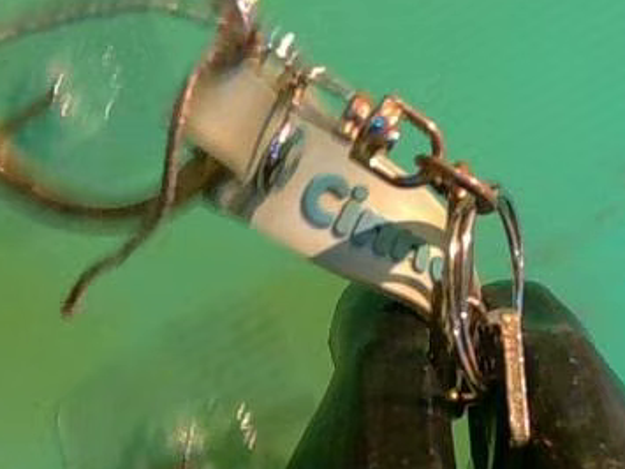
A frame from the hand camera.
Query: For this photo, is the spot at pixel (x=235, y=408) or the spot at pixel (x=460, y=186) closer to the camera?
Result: The spot at pixel (x=460, y=186)
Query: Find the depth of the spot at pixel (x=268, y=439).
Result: 130 mm
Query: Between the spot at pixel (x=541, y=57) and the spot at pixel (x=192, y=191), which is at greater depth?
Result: The spot at pixel (x=541, y=57)
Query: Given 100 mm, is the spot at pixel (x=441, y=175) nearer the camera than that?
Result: Yes
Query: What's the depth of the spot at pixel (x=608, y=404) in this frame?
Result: 65 mm
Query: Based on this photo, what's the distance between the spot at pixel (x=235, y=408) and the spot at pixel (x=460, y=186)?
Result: 71 mm
